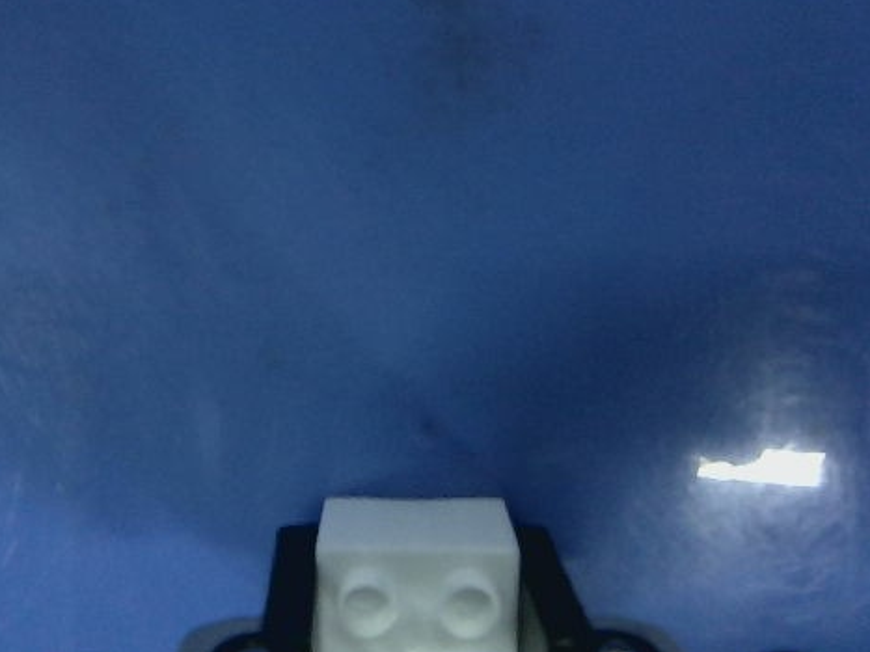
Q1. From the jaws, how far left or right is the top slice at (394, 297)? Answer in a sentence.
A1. I can't find the top slice in this picture.

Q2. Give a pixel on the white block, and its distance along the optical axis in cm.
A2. (418, 595), 13.1 centimeters

